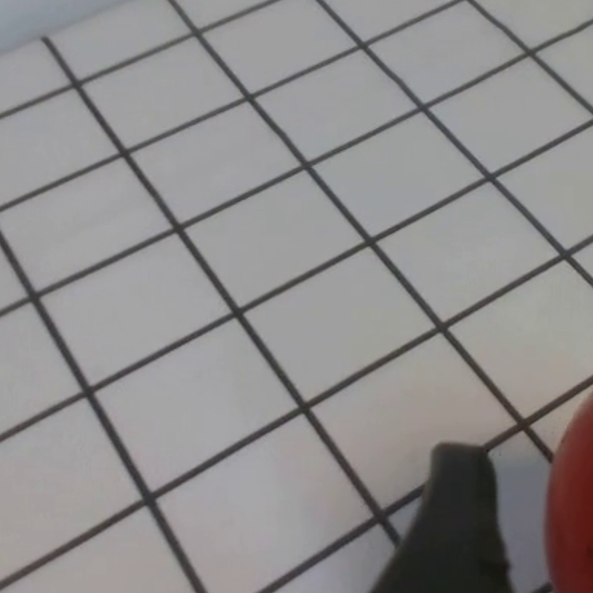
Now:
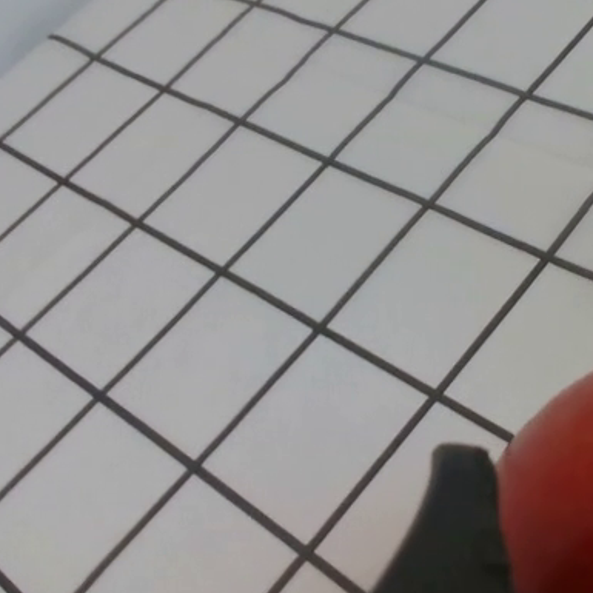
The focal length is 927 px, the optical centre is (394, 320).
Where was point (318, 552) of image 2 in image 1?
[528, 427]
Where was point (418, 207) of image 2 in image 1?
out of view
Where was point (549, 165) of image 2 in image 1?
out of view
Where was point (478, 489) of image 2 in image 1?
on the gripper
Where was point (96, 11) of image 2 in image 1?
out of view
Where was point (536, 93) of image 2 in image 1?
out of view
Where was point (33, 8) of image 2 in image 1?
out of view
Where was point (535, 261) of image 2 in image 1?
out of view
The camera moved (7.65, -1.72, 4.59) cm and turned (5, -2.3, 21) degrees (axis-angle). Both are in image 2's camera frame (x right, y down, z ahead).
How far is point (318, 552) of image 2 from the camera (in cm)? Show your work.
Same point in image 1: (528, 427)
Lens distortion: small
Without the rotation = (528, 427) rotated by (-5, 2.3, -21) degrees = (612, 446)
Shift in x = 612 - 318 = 294 px
Pixels from centre = 612 - 394 = 218 px
Depth = (focal length · move right - pixels from centre · move ahead) / shift = (927 · 7.65 - 218 · 4.59) / 294 = (7091.55 - 1000.62) / 294 = 6090.93 / 294 = 20.7 cm
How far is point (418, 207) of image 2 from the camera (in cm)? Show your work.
Same point in image 1: out of view, so can't triangulate
Depth ≈ 25.8 cm
